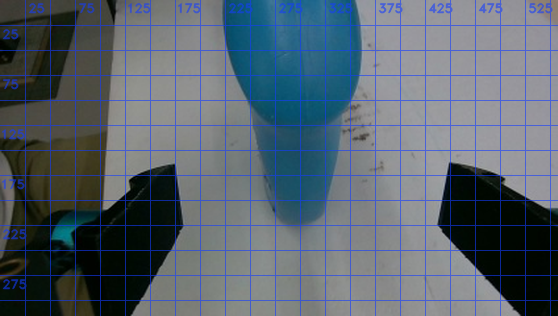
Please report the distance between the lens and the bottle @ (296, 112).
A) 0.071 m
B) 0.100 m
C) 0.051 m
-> B) 0.100 m
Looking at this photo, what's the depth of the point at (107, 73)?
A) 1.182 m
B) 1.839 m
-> A) 1.182 m
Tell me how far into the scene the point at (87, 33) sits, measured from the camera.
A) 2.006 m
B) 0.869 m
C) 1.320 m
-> C) 1.320 m
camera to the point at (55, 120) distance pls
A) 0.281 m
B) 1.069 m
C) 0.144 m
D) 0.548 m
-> B) 1.069 m
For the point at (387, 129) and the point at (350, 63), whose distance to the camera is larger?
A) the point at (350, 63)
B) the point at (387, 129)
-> B) the point at (387, 129)
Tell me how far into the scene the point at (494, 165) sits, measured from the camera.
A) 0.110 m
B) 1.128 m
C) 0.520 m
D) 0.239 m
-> D) 0.239 m
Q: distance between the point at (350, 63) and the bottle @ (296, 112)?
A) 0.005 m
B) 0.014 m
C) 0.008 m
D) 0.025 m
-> D) 0.025 m
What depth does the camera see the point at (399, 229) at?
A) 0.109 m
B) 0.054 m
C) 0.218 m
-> C) 0.218 m
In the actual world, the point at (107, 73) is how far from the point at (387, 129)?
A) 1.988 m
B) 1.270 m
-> B) 1.270 m
